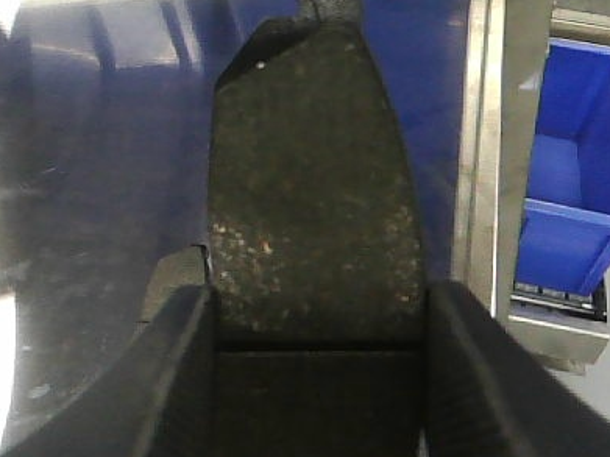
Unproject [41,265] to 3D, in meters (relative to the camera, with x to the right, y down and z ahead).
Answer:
(-0.144, 0.020, 0.429)

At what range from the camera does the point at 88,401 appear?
0.284 ft

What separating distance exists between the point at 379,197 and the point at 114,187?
0.366 metres

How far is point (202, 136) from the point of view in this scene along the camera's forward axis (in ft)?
1.591

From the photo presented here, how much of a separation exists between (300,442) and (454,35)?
0.456 meters

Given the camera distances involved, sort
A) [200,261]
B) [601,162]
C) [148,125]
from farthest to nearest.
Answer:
[601,162]
[148,125]
[200,261]

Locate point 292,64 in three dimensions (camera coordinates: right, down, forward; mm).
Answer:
(-2, -25, 117)

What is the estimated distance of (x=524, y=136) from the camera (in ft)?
2.233

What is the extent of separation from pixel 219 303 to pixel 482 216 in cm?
32.7

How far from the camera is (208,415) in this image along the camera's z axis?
0.368 ft

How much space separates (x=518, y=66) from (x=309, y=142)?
55.5cm

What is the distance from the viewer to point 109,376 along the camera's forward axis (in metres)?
0.093

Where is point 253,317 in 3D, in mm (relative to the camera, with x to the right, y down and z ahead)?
(-8, 13, 118)

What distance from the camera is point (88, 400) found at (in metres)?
0.087

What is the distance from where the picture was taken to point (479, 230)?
41.9cm

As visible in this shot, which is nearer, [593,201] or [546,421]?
[546,421]

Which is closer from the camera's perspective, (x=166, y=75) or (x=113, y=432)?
(x=113, y=432)

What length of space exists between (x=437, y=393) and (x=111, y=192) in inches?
14.89

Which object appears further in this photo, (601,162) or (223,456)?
(601,162)

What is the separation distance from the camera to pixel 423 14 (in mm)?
549

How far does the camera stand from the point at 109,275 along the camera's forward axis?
42.1 cm

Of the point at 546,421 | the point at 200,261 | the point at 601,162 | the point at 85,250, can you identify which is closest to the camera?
the point at 546,421

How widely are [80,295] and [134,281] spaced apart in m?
0.029
